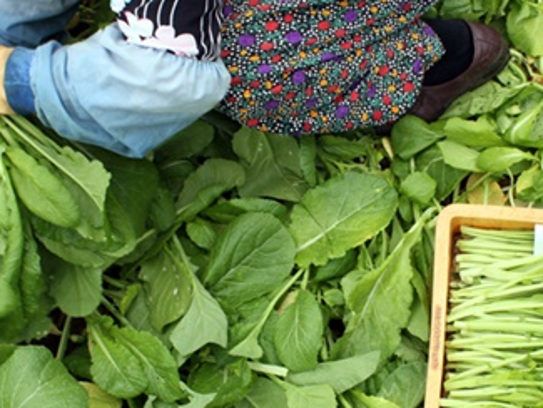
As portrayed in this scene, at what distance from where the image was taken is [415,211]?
5.29 ft

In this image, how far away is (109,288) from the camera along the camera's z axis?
163 centimetres

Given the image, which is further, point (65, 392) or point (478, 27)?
point (478, 27)

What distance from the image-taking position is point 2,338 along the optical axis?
1.46 metres

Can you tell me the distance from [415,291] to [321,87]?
0.39 m

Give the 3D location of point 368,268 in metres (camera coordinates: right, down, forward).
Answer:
(0.17, 0.11, 1.57)

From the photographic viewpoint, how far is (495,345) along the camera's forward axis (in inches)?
54.9

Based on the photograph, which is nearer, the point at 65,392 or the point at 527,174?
the point at 65,392

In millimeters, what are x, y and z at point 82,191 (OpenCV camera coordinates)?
(-281, -18, 1365)

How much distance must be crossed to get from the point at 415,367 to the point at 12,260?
0.68 metres

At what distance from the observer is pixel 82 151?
1463mm

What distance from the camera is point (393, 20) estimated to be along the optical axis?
4.70ft

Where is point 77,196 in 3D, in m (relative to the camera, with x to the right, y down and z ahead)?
(-0.29, -0.01, 1.37)

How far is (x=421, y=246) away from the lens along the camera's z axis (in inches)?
61.8

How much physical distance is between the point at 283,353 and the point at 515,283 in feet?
1.32

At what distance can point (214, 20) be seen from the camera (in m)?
1.12

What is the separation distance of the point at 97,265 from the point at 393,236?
1.73ft

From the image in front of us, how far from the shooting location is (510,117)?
1.68m

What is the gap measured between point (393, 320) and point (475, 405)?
0.20 m

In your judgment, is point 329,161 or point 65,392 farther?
point 329,161

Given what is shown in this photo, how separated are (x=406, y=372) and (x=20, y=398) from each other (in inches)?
24.5
